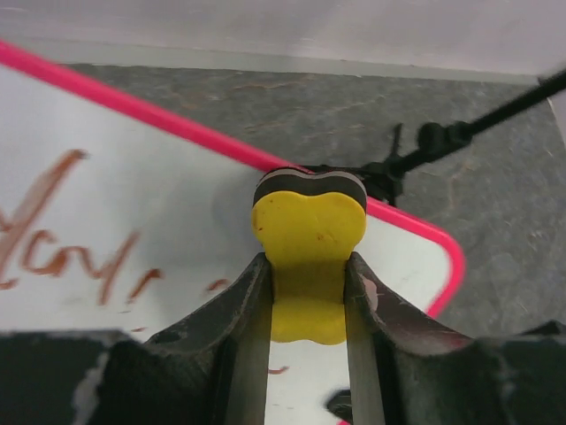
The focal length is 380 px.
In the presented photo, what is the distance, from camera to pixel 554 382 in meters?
0.03

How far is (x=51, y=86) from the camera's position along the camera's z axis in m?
0.12

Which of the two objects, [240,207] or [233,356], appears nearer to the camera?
[233,356]

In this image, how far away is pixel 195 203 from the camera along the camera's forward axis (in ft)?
0.48

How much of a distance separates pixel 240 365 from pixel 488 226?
47.5 cm

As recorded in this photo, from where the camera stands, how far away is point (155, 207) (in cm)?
14.6

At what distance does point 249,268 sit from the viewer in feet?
0.40

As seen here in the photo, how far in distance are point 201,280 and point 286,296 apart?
40 mm

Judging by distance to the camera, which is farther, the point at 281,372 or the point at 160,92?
the point at 160,92

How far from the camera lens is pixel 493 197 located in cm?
47.4

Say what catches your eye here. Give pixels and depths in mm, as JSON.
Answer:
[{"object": "yellow eraser", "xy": [308, 234], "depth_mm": 124}]

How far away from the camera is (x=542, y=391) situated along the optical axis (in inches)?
1.16

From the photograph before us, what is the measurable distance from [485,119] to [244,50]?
0.25 m

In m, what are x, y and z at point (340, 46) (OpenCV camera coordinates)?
(0.064, -0.186, 0.424)

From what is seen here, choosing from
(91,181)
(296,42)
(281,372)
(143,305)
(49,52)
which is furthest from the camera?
(296,42)

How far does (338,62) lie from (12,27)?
30.1 cm

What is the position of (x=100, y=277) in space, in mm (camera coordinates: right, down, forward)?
(-72, 26, 156)

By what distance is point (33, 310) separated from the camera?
16.0 centimetres
